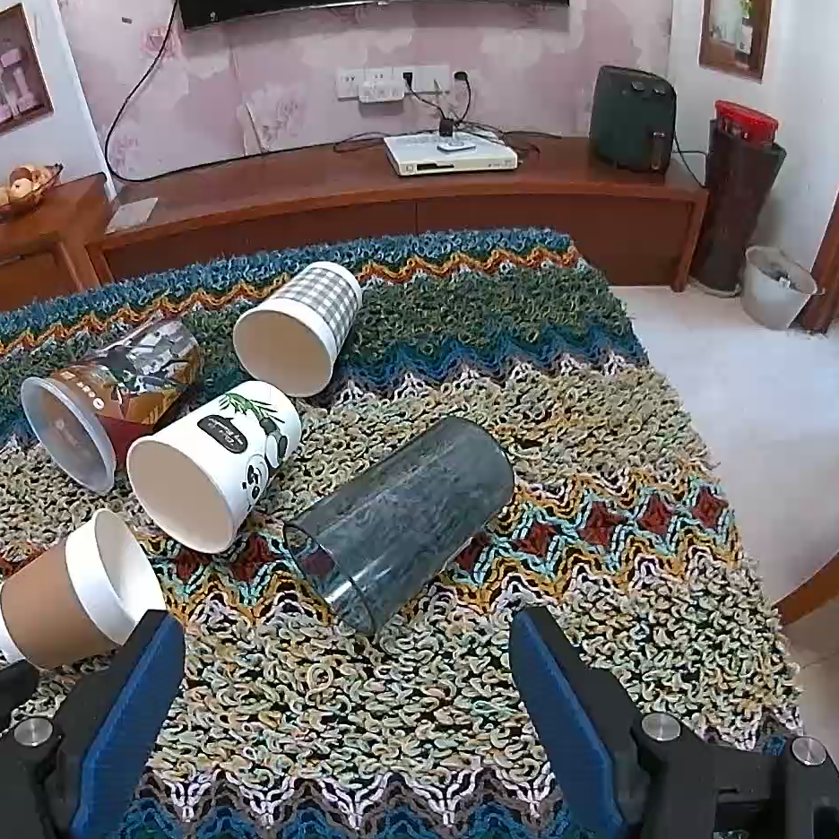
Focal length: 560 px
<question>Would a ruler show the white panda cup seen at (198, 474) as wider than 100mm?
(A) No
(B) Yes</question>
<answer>(A) No</answer>
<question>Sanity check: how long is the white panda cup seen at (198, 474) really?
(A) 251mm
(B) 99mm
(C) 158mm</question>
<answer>(B) 99mm</answer>
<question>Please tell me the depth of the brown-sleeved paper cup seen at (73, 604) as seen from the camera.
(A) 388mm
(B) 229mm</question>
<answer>(B) 229mm</answer>
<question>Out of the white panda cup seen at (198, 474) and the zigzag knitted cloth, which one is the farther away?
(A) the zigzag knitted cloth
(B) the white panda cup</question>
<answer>(B) the white panda cup</answer>
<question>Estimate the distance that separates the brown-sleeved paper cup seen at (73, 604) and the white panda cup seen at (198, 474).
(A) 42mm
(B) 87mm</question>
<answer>(B) 87mm</answer>
